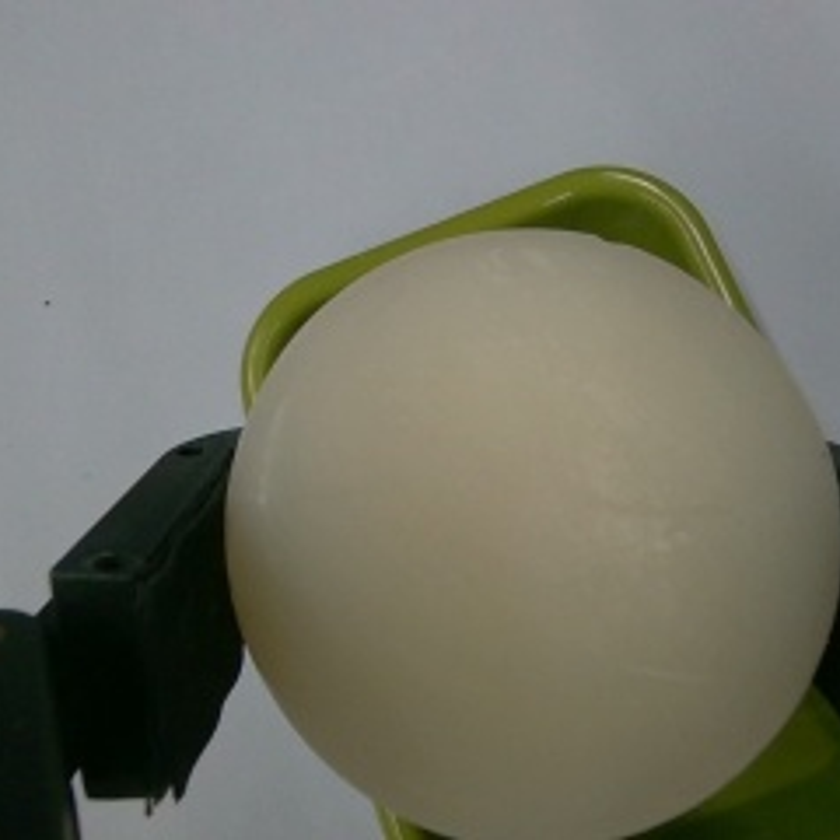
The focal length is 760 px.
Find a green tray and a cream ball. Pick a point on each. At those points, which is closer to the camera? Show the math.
Green tray: pixel (810, 796), depth ≈ 13.1 cm
Cream ball: pixel (533, 498), depth ≈ 7.0 cm
Depths: 7.0 < 13.1
Closer to the camera: cream ball
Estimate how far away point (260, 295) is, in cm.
18.6
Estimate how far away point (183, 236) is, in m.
0.192
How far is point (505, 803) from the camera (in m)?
0.070
